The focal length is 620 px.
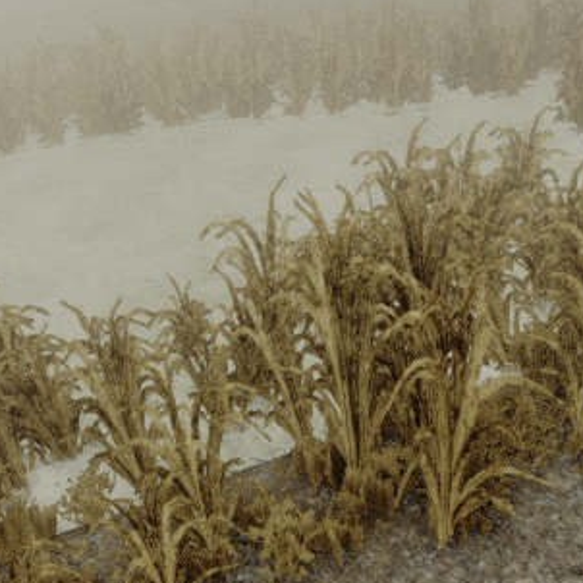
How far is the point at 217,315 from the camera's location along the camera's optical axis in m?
8.24

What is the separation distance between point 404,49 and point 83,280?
9.90 metres

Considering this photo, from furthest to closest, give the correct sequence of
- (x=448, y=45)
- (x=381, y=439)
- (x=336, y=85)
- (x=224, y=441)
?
1. (x=448, y=45)
2. (x=336, y=85)
3. (x=224, y=441)
4. (x=381, y=439)

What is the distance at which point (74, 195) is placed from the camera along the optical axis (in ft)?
44.1

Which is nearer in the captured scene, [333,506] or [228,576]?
[228,576]

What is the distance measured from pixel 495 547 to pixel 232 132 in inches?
545

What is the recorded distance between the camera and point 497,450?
3776 mm

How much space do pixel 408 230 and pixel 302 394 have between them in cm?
137

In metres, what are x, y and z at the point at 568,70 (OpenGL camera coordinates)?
(5.47, 4.25, -13.29)

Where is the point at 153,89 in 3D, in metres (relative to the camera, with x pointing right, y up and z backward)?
(-3.49, 4.89, -16.23)

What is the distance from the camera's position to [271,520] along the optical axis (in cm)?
343

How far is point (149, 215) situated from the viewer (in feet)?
39.1

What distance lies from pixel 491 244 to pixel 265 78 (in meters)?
10.9

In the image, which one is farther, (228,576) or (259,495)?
(259,495)

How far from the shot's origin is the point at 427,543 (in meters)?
3.74

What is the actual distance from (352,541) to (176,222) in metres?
8.56

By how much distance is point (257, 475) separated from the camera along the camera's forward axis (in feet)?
14.9

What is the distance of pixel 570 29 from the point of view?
15.1 metres

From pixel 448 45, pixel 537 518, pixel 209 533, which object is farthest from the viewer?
pixel 448 45

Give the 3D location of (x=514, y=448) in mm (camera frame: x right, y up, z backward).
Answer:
(1576, -1138, -4326)

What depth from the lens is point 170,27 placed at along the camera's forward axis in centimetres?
2875

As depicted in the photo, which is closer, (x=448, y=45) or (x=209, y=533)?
(x=209, y=533)

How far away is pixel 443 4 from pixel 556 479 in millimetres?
25515
